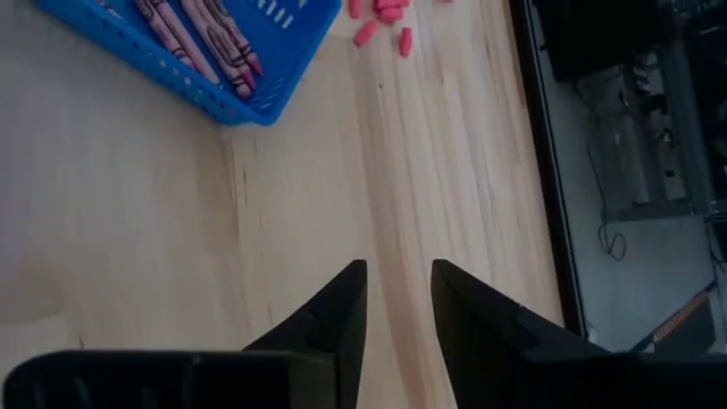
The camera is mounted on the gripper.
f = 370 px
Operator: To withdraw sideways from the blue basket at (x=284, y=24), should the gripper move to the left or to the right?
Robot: right
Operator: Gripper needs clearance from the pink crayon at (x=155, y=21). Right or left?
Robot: right
